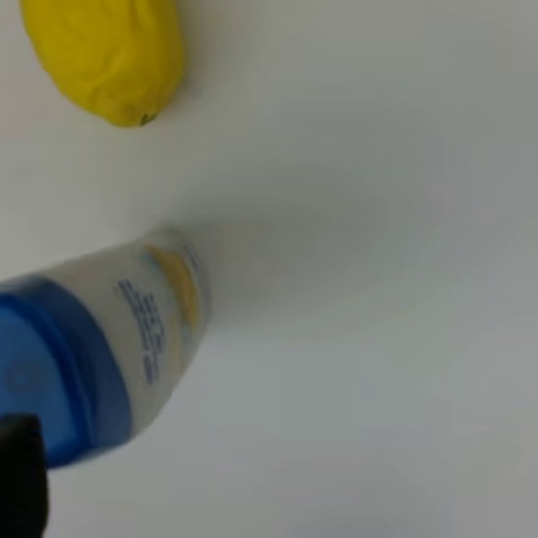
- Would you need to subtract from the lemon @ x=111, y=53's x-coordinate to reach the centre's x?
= no
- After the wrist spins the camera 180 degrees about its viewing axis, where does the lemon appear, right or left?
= right
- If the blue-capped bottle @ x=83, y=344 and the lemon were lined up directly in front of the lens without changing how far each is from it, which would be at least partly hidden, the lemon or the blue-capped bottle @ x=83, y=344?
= the lemon
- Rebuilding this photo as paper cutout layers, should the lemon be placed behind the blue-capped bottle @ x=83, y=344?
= yes
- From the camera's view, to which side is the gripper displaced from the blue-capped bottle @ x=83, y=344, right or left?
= right
